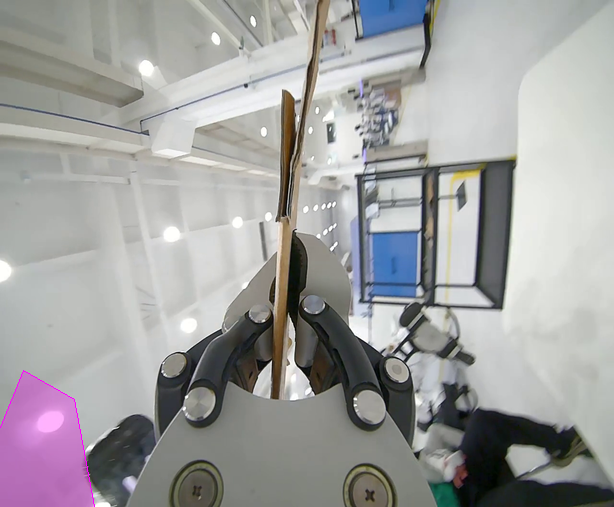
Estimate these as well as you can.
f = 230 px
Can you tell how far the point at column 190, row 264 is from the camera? The distance from the camera to the point at column 190, row 264 is 3.97m.
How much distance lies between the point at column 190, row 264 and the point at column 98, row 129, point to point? The distance from the point at column 190, row 264 to the point at column 98, row 129 is 2.21m.
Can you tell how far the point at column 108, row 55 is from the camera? The point at column 108, row 55 appears at a camera distance of 2.61m.
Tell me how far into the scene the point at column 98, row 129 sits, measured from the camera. The depth at the point at column 98, row 129 is 2.47m.
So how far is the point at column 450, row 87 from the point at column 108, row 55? The point at column 450, row 87 and the point at column 108, row 55 are 4.10m apart.
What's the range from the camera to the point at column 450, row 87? The distance from the camera to the point at column 450, row 87 is 2.45m.
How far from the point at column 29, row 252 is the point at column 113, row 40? The segment joining the point at column 113, row 40 and the point at column 29, row 252 has a length of 2.70m.
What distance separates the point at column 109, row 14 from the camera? The depth of the point at column 109, row 14 is 2.56m.
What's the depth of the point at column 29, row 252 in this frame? The distance from the camera to the point at column 29, row 252 is 2.37m.
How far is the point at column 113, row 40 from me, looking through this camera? Measured from the camera, the point at column 113, row 40 is 2.63m away.
